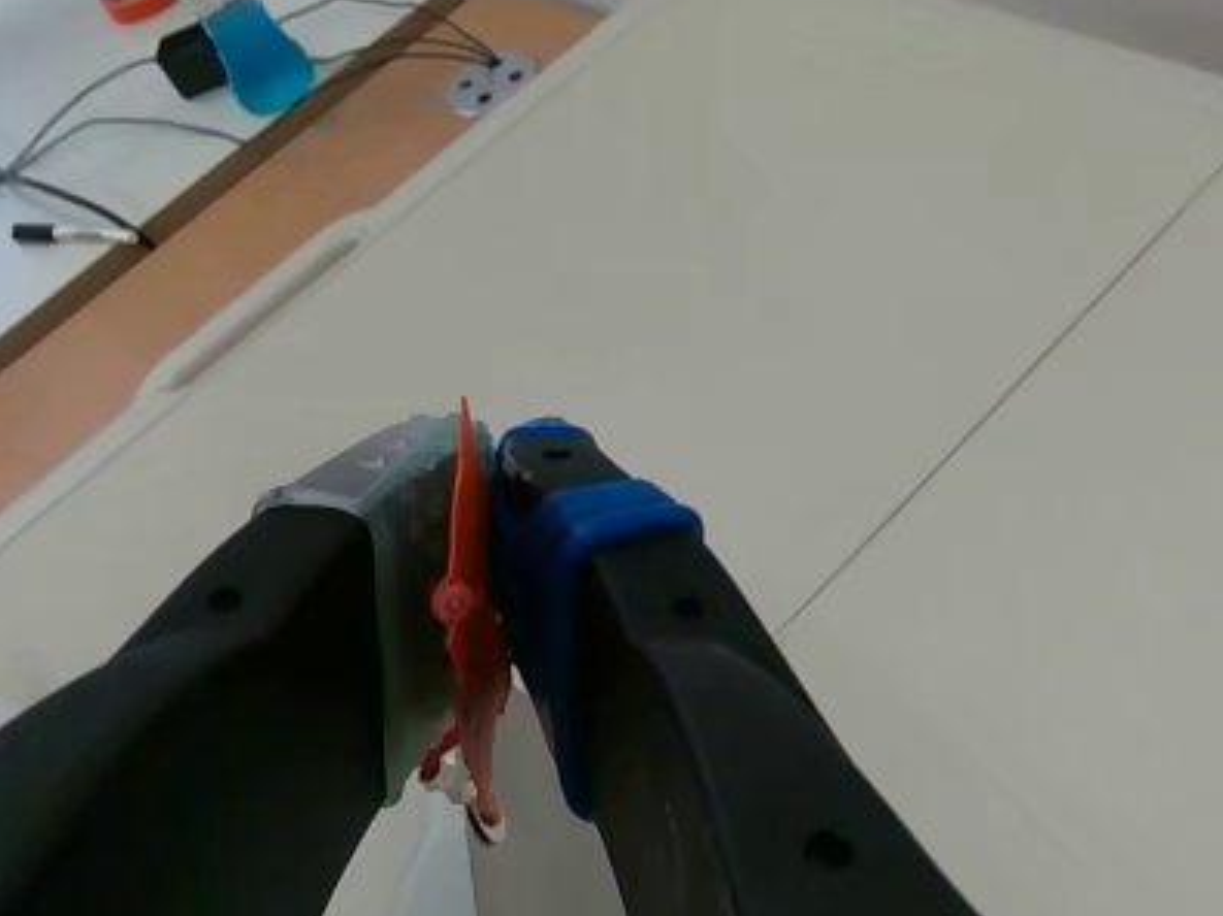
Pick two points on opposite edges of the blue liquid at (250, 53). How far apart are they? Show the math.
True size ≈ 9.1 cm
Edge pixels: (213, 12), (293, 102)
Size in pixels = √((293 - 213)² + (102 - 12)²) = 120 px
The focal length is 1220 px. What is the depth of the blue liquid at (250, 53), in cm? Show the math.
Distance = focal length × true size / size in pixels = 1220 × 9.1 / 120 = 92.5 cm
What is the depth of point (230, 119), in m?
1.006
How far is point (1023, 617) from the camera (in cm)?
32.2
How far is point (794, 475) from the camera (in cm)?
37.1
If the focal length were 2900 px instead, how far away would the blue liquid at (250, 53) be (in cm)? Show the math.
Distance = focal length × true size / size in pixels = 2900 × 9.1 / 120 = 219.9 cm
